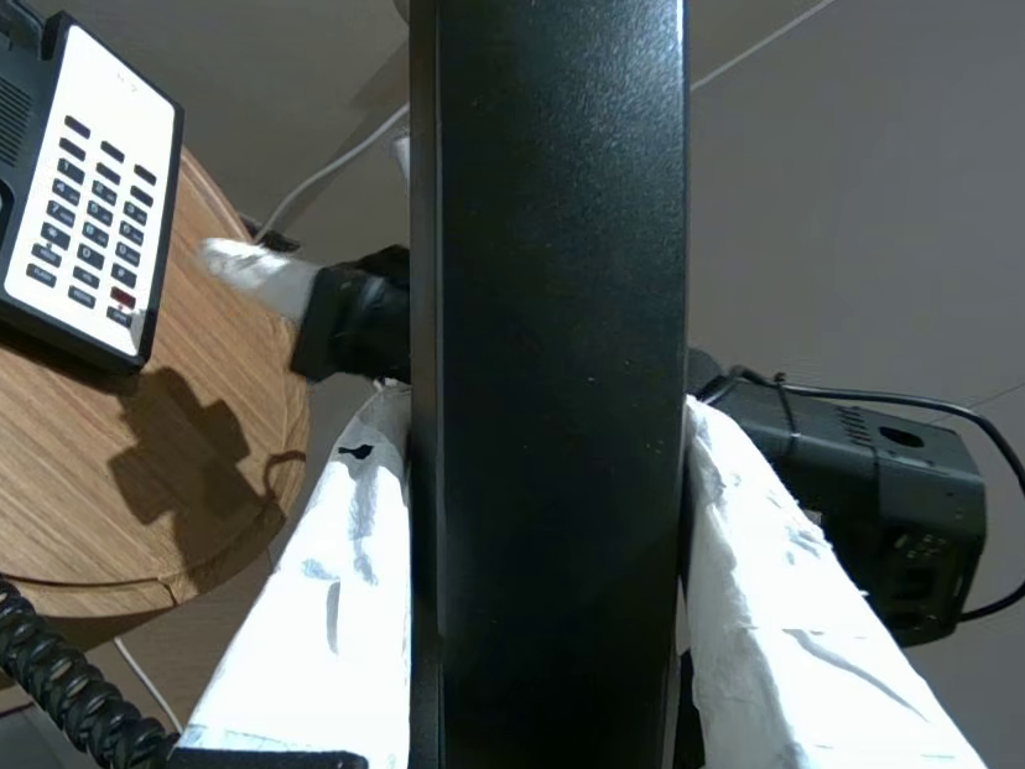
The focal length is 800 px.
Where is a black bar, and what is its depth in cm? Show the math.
Location: (544, 78)
Edges: (412, 432), (680, 432)
Size in pixels = 680 − 412 = 268 px
Physical size ≈ 3.7 cm
Distance = focal length × physical size ÷ size in pixels = 800 × 3.7 ÷ 268 = 11.0 cm
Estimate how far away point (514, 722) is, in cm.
11.3
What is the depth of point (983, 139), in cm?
89.8
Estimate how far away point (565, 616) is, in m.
0.111
